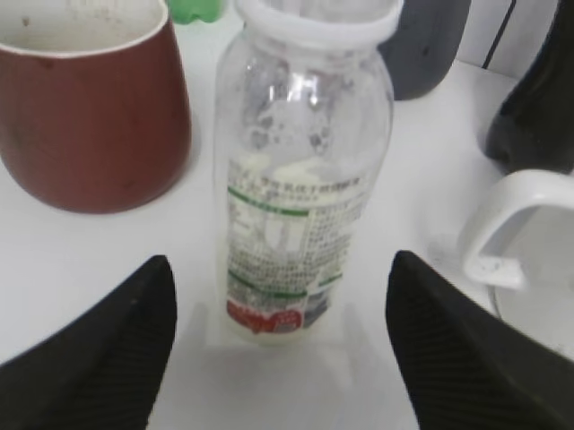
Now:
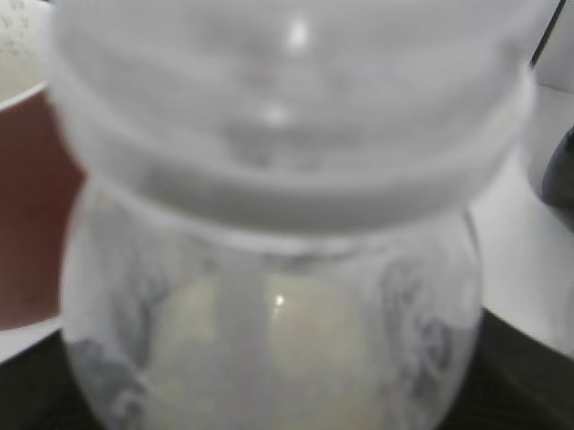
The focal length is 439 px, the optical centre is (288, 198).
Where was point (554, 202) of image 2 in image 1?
[493, 154]
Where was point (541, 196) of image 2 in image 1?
[485, 152]
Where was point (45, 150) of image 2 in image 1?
[153, 79]
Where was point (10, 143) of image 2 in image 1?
[136, 71]
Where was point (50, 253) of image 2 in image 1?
[145, 153]
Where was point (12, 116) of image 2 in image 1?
[140, 53]
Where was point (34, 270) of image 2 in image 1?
[134, 163]
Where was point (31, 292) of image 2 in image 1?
[129, 180]
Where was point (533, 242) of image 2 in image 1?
[474, 179]
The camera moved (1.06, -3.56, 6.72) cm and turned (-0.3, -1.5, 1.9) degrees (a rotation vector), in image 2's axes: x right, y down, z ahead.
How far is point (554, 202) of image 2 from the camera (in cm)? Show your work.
Match in image 1: (493, 154)
Lens distortion: small
Corrected for the turn = (493, 154) rotated by (0.3, 1.5, -1.9) degrees = (506, 144)
Parallax in y = 144 - 202 = -58 px
Pixels from centre = 144 - 198 = -54 px
Depth = (focal length * move down - pixels from centre * move ahead) / parallax = (439 * (-3.56) - (-54) * 6.72) / (-58) = (-1562.84 - (-362.88)) / (-58) = -1199.96 / (-58) = 20.7 cm
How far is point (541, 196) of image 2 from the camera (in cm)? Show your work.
Match in image 1: (485, 152)
Lens distortion: small
Corrected for the turn = (485, 152) rotated by (0.3, 1.5, -1.9) degrees = (497, 142)
Parallax in y = 142 - 196 = -54 px
Pixels from centre = 142 - 198 = -56 px
Depth = (focal length * move down - pixels from centre * move ahead) / parallax = (439 * (-3.56) - (-56) * 6.72) / (-54) = (-1562.84 - (-376.32)) / (-54) = -1186.52 / (-54) = 22.0 cm
